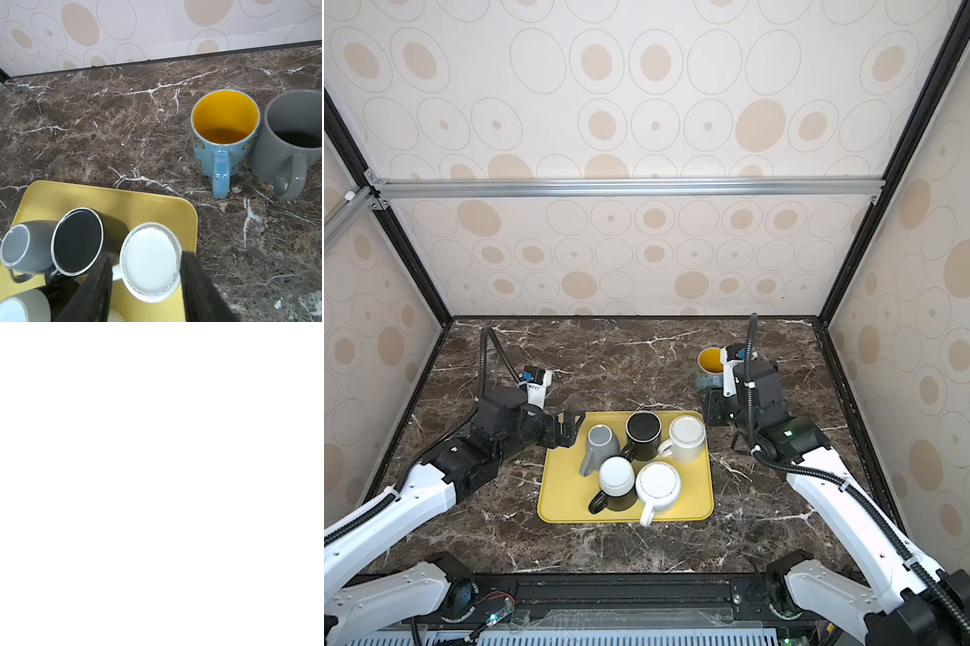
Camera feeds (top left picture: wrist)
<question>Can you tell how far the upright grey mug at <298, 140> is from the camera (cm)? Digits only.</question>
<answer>27.6</answer>
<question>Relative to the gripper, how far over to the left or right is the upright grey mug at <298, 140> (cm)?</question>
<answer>right by 23.7</answer>
